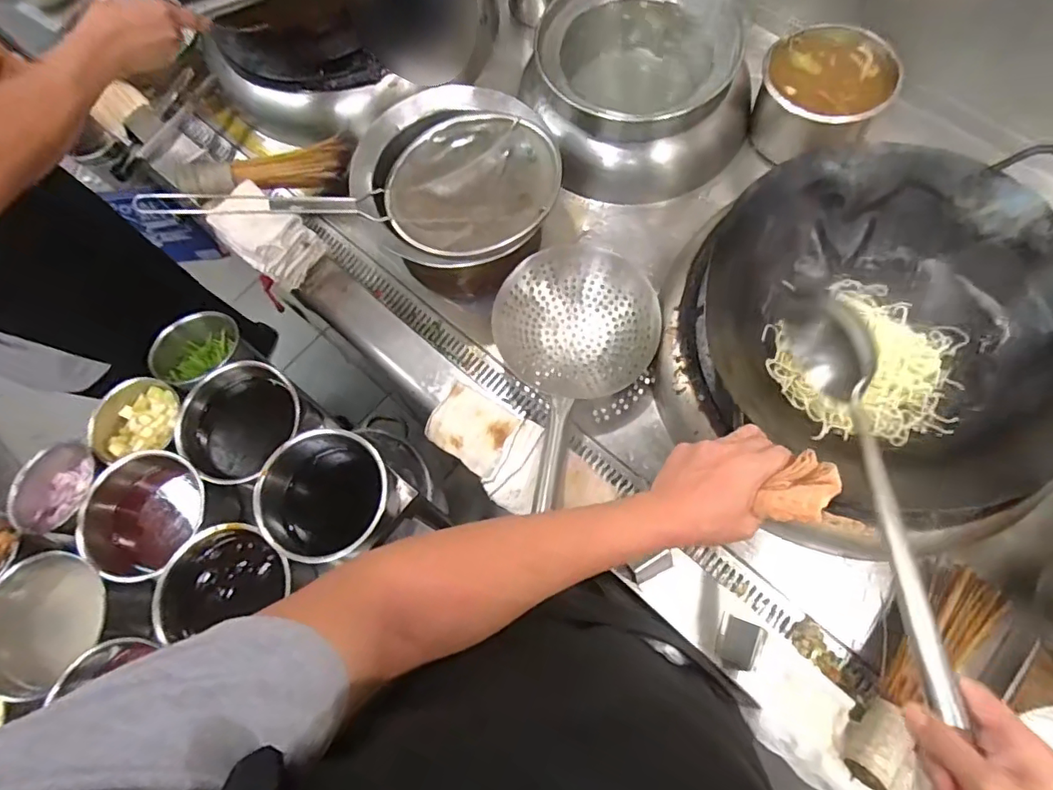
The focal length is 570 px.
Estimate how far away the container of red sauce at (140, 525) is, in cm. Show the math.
Edges: (140, 452), (140, 582)
Physical size ≈ 16.9 cm
Size in the image = 582 - 452 = 130 px
Depth = focal length × physical size / size in the image = 570 × 16.9 / 130 = 74.1 cm
